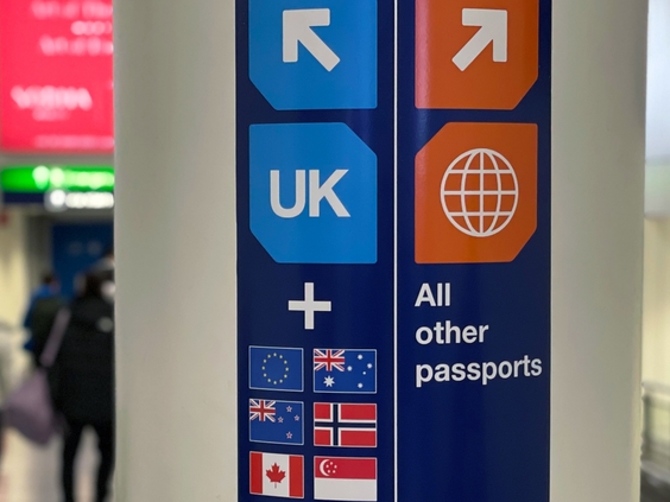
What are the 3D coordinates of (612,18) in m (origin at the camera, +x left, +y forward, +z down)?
(-0.52, 2.61, -0.43)

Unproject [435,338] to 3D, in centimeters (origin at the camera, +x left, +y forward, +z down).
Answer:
(-18, 247, 16)

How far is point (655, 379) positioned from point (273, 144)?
15.8 metres

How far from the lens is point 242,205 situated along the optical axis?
8.29ft

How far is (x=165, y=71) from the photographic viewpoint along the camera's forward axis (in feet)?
8.54

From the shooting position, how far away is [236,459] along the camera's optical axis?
2.56 meters

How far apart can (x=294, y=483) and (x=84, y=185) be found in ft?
49.8

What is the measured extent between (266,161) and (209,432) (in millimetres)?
515

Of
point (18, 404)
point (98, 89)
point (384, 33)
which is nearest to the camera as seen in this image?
point (384, 33)

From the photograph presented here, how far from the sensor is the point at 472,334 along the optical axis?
2.49m

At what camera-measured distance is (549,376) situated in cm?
257

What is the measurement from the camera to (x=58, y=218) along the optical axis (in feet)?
77.6

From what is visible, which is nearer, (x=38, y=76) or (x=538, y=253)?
(x=538, y=253)

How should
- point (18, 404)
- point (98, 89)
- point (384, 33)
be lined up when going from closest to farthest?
point (384, 33) → point (18, 404) → point (98, 89)

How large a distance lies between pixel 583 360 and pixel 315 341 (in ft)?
1.70

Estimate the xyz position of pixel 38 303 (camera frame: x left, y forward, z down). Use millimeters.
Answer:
(2750, 12989, 487)

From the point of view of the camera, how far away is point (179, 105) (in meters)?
2.58

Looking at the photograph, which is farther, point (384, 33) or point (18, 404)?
point (18, 404)

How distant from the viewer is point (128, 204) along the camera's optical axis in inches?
107

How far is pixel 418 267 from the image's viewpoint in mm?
2457

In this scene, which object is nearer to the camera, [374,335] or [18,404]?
[374,335]

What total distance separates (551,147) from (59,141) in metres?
15.8

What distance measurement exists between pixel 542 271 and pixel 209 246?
24.1 inches
